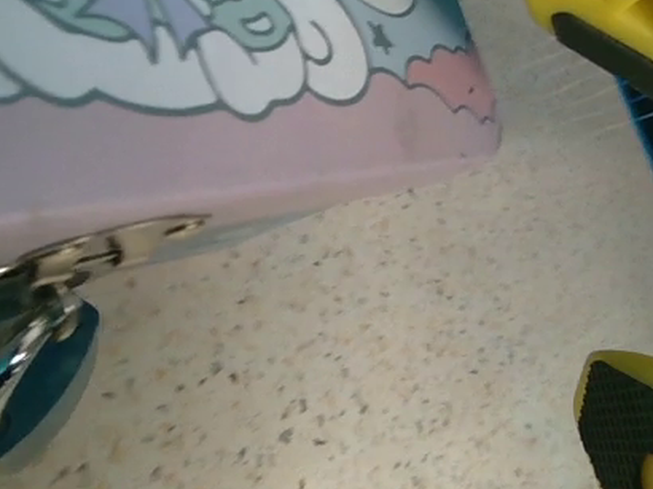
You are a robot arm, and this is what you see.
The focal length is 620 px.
(1) To drag the tin seen at (72,139) toward the middle of the image, which side of it do you hold, left or right?
Solution: Right
(2) Suppose the tin seen at (72,139) gets nudged to the right in the picture; would it end up more centred?
Solution: Yes
